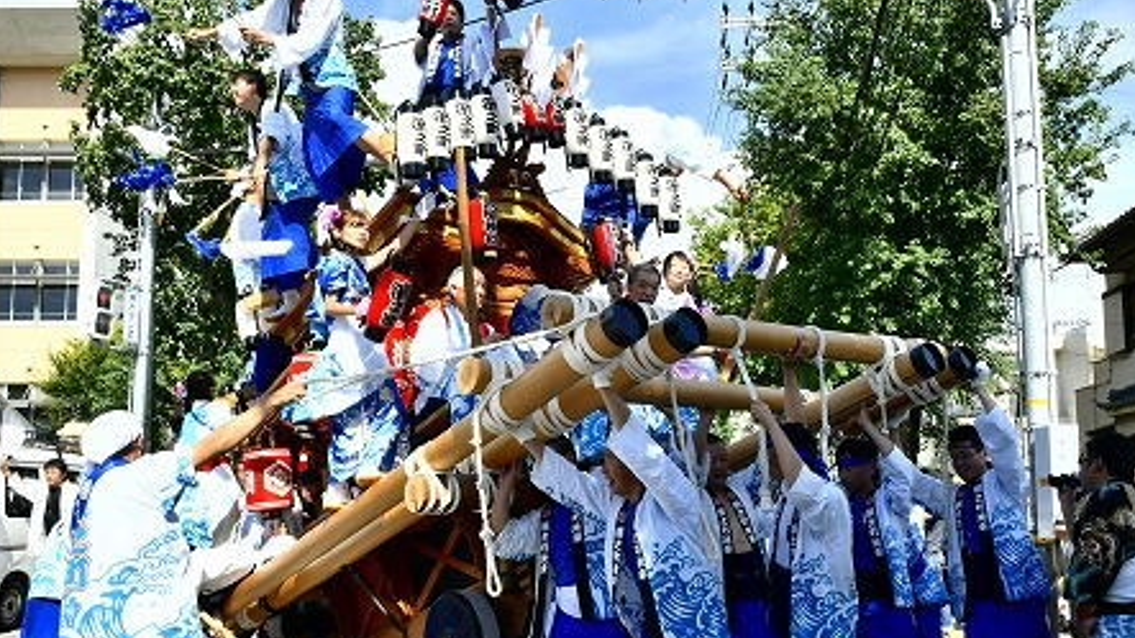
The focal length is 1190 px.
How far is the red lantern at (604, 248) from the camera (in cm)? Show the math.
Opposite edges: (602, 219), (606, 279)
Physical size ≈ 38.0 cm
Size in the image = sqrt((606 - 602)^2 + (279 - 219)^2) = 60 px
Distance from the camera = focal length * physical size / size in the image = 1190 * 38.0 / 60 = 753.7 cm
